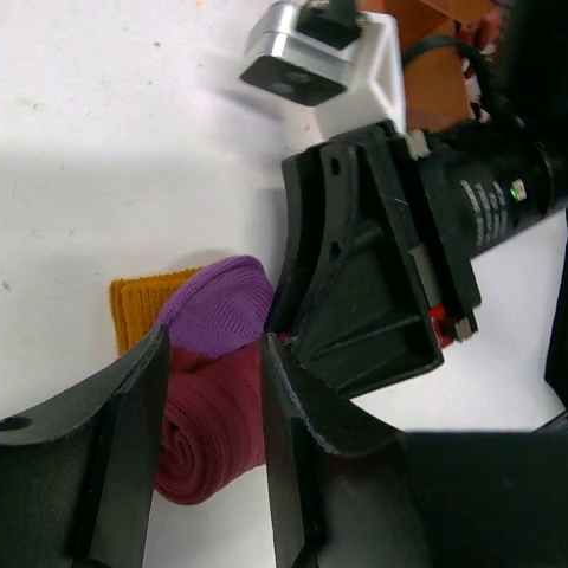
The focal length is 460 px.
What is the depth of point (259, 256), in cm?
25.0
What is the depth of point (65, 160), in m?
0.20
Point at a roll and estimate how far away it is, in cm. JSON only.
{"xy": [211, 432], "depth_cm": 17.3}
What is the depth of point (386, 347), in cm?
19.9
